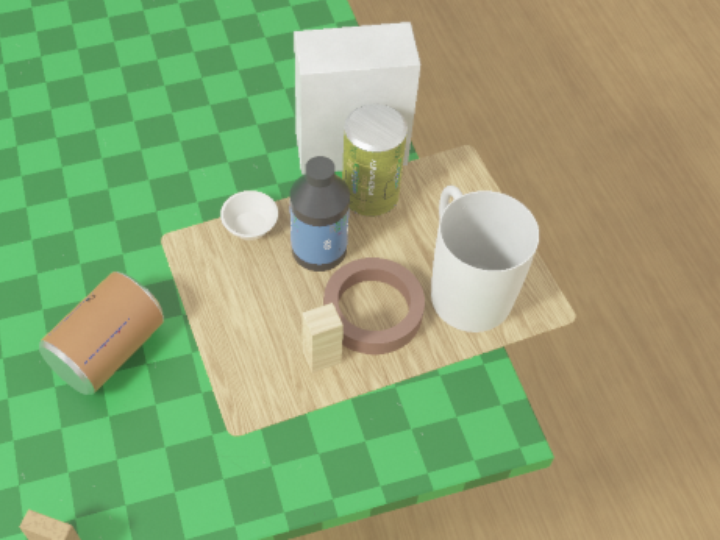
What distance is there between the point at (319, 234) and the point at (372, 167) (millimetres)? 94
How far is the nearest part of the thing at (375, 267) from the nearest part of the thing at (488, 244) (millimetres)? 10
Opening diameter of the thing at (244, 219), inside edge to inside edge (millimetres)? 58
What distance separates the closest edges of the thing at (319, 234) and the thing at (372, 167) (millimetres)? 30
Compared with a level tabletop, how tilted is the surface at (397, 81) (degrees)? 90
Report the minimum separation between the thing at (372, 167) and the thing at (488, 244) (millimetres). 55
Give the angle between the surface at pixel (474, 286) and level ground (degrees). 89
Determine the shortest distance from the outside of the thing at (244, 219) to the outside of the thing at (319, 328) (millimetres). 139
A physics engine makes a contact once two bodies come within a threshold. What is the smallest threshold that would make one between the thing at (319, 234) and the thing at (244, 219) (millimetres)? 20
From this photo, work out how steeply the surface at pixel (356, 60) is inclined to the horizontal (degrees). 0
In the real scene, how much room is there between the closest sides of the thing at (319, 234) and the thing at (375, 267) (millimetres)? 15
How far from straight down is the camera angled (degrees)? 33
